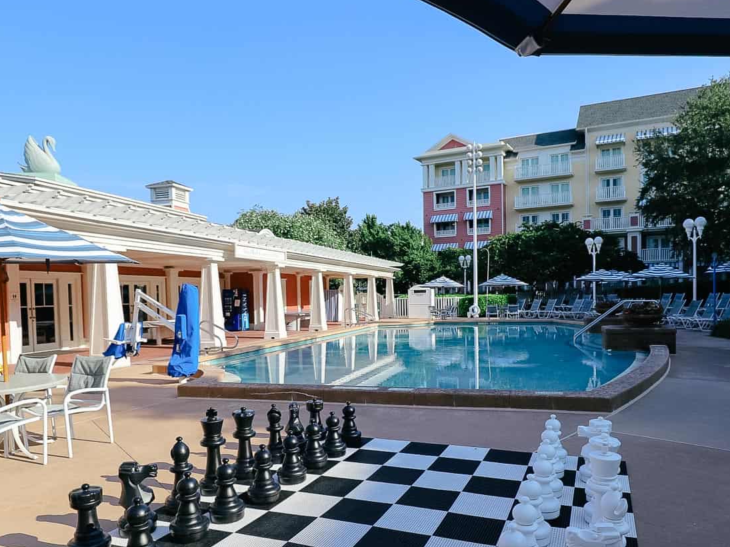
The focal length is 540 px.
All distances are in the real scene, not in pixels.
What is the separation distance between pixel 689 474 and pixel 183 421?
485cm

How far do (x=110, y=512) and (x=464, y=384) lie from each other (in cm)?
666

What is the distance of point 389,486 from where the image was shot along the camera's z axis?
3.64 m

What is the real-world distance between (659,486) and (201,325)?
12.9 m

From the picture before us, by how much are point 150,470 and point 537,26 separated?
2.97 m

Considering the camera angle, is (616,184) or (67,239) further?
(616,184)

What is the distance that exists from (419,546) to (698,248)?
31.4 meters

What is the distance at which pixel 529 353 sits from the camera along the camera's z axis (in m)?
13.5

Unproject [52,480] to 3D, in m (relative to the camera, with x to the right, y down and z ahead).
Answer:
(-2.34, 1.56, 3.94)

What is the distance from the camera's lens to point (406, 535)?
2861 millimetres

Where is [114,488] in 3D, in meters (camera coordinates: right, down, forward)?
(-1.80, 1.55, 3.78)

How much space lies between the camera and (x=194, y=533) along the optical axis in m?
2.83

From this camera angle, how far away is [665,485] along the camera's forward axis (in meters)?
3.59

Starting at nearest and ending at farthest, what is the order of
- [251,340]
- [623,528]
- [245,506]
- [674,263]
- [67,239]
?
[623,528] → [245,506] → [67,239] → [251,340] → [674,263]

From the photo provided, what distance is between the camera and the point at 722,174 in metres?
27.4

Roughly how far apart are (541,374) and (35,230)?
8.30 m

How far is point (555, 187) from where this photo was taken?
42168 millimetres

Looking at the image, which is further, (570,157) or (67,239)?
(570,157)

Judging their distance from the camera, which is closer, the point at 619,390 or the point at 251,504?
the point at 251,504

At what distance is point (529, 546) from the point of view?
7.81 feet

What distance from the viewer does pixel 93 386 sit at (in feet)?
17.5

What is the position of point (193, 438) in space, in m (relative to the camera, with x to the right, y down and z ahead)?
(-1.65, 1.61, 5.11)

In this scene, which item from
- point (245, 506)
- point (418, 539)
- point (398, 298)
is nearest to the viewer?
point (418, 539)
